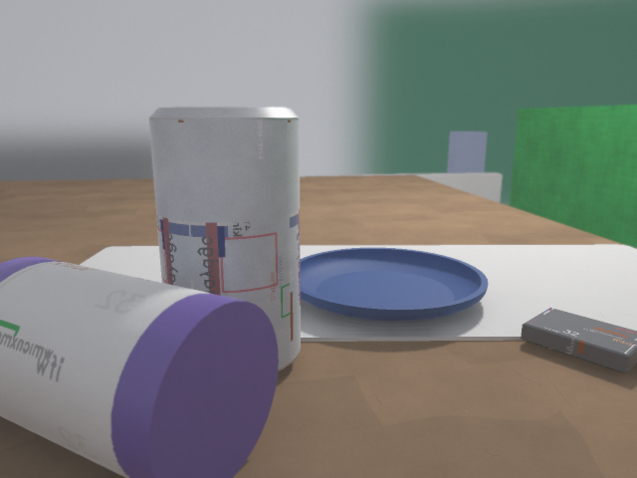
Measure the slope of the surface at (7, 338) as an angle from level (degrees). 60
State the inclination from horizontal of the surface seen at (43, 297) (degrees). 30
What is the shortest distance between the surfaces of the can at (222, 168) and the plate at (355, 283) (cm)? 2.5
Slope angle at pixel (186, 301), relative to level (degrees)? 2
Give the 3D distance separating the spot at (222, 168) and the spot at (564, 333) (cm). 19.2
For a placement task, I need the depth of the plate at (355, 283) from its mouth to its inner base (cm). 1.3
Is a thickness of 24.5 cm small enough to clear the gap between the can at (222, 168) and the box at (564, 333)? no
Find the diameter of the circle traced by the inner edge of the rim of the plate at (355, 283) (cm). 12.6
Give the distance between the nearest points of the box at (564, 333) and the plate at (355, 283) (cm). 3.0
